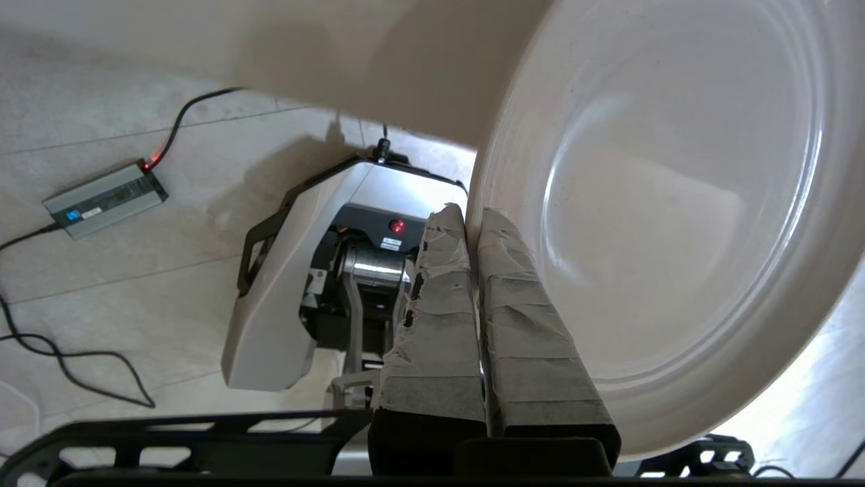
[request] Before I pick it up, is the grey power brick at [124, 191] wider than 20 centimeters?
[reply] No
[request] I'm curious how long the grey power brick at [124, 191] is. In centimetres, please. Digits only.
[reply] 22.6
[request] How far into the scene is the plate, counting from the camera (centimetres)? Digits only.
[reply] 16.7
